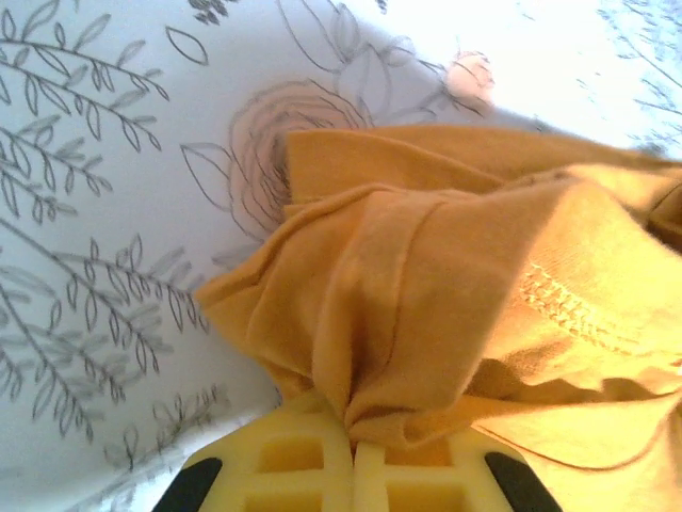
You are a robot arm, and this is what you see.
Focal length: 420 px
- Need depth of point (x=161, y=282) from the camera.
- Along the camera's viewing axis, point (x=161, y=282) is 88mm out.
- Could you estimate how far point (x=656, y=102) is from the camera?
- The camera is separated from point (x=656, y=102) by 162mm.
- Compared with point (x=421, y=220), is point (x=629, y=393) closer to the camera? Reply YES or NO.
- NO.
- Tell me if the t-shirt @ (x=448, y=277) is nearer to the camera than 30mm. Reply YES or NO.
- NO.
- Which sits closer to the camera, point (x=140, y=473) or point (x=412, y=51), in this frame?
- Measured from the camera, the closer of point (x=140, y=473) and point (x=412, y=51) is point (x=140, y=473).
- what depth is point (x=461, y=463) at
- The camera sees point (x=461, y=463) at a depth of 61mm.
- I'm wondering how far point (x=412, y=51) is from the t-shirt @ (x=448, y=277).
- Between the t-shirt @ (x=448, y=277) and point (x=412, y=51), the distance is 74mm.
